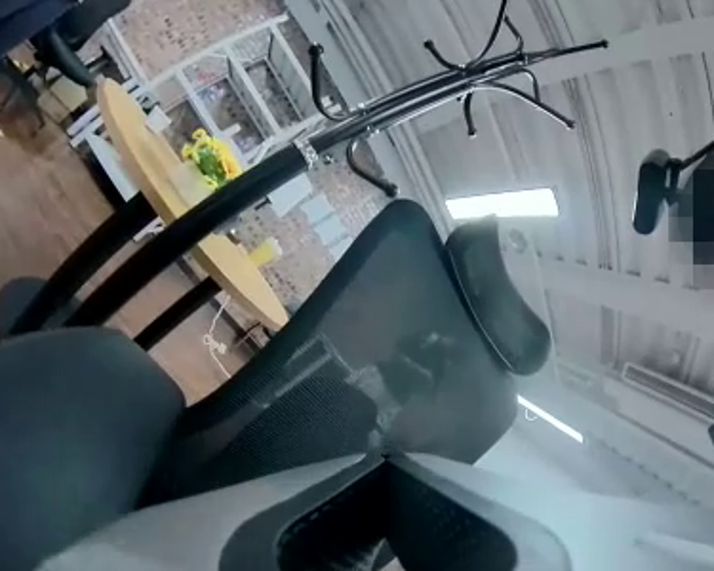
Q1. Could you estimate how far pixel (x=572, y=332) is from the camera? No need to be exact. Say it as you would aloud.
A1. Two hundred nineteen centimetres.

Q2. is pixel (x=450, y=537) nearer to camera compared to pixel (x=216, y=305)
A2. Yes.

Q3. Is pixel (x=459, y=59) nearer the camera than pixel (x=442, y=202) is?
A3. Yes.

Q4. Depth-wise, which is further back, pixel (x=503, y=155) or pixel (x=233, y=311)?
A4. Pixel (x=233, y=311).

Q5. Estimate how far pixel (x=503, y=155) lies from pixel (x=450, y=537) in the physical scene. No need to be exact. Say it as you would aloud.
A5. Two hundred eleven centimetres.

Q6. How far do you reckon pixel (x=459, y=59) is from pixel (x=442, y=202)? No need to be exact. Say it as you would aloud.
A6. One hundred twenty-three centimetres.

